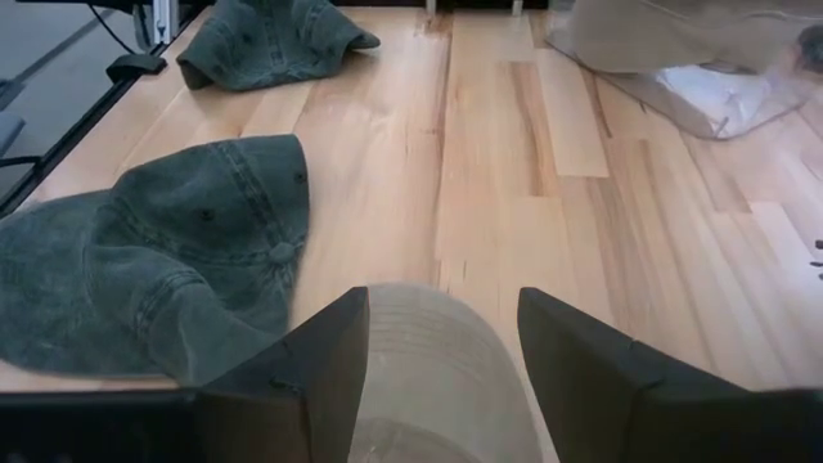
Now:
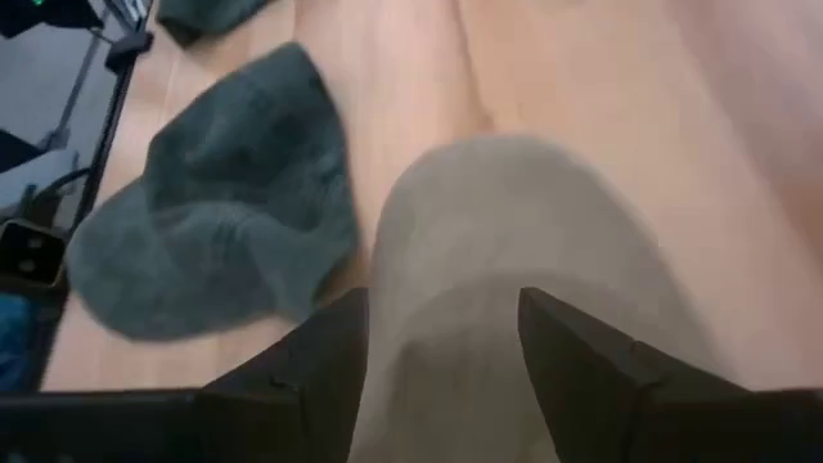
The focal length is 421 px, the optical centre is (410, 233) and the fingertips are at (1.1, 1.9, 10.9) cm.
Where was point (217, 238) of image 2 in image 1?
[152, 292]
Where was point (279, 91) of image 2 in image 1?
[264, 174]
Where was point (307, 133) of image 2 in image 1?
[275, 216]
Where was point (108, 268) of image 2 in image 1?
[13, 274]
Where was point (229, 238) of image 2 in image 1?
[164, 297]
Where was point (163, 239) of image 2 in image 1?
[92, 271]
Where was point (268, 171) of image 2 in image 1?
[224, 238]
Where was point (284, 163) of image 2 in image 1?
[242, 236]
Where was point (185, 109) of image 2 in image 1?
[171, 155]
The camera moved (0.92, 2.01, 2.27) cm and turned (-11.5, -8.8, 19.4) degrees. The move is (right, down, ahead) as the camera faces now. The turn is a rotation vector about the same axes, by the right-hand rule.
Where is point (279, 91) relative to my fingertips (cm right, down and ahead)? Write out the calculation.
Match in image 1: (264, 174)
Lens distortion: small
With the camera's turn undone = (264, 174) rotated by (11.5, 8.8, -19.4) degrees = (303, 132)
Disparity in y = 132 − 91 = 41 px
Pixels from centre = 132 − 233 = -101 px
Depth = (focal length × move down − pixels from centre × move ahead) / disparity = (421 × 2.01 − (-101) × 2.27) / 41 = (846.21 − (-229.27)) / 41 = 1075.48 / 41 = 26.2 cm
Right of the camera = (x − centre x) × depth / focal length = (279 − 410) × 26.2 / 421 = -8.2 cm
Down from the camera = (y − centre y) × depth / focal length = (91 − 233) × 26.2 / 421 = -8.8 cm
Offset = (right, down, depth) − fingertips = (-8.2, -8.8, 26.2) − (1.1, 1.9, 10.9) = (-9.3, -10.7, 15.3) cm
Would the fingertips close on that exact spot? no
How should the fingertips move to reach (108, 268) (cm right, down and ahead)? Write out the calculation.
Match in image 1: (13, 274)
Lens distortion: small
With the camera's turn undone = (13, 274) rotated by (11.5, 8.8, -19.4) degrees = (145, 293)
Disparity in x = 145 − 108 = 37 px
Pixels from centre = 145 − 410 = -265 px
Depth = (focal length × move right − pixels from centre × move ahead) / disparity = (421 × 0.92 − (-265) × 2.27) / 37 = (387.32 − (-601.55)) / 37 = 988.87 / 37 = 26.7 cm
Right of the camera ≈ -19.4 cm
Down from the camera ≈ 2.2 cm
Offset = (right, down, depth) − fingertips = (-19.4, 2.2, 26.7) − (1.1, 1.9, 10.9) = (-20.5, 0.3, 15.8) cm
Would the fingertips close on that exact spot? no
